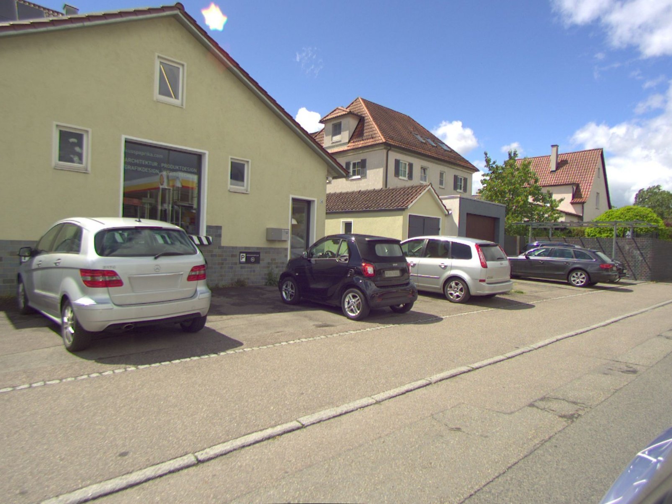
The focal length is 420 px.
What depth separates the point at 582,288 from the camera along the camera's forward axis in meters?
14.6

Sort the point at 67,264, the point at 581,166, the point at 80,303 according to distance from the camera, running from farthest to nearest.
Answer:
the point at 581,166
the point at 67,264
the point at 80,303

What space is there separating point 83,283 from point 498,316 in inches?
294

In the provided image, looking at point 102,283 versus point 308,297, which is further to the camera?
point 308,297

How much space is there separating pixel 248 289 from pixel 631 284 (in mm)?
14964

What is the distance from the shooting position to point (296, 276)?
8.84 meters

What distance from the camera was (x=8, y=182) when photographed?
301 inches

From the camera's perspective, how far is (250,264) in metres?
11.5

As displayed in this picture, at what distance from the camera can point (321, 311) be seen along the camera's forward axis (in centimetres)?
821

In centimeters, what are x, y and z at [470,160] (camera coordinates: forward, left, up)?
(3473, -1097, 724)

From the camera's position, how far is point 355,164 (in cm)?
2900

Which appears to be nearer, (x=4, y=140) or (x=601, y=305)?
(x=4, y=140)

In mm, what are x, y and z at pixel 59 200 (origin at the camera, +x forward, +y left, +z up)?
(8255, 5652, 1022)

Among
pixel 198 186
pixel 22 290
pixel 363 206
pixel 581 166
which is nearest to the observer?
pixel 22 290

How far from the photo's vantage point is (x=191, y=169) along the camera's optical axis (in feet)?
34.5

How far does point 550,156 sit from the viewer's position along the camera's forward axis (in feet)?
142

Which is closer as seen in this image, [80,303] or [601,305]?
[80,303]

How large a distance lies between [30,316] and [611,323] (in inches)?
433

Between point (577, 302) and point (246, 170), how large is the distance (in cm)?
959

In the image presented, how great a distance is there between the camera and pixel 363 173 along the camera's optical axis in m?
27.9

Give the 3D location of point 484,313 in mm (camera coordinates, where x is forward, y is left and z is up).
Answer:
(8905, -3095, -1235)

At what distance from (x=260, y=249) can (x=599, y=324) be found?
324 inches

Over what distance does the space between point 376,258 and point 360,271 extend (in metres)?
0.39
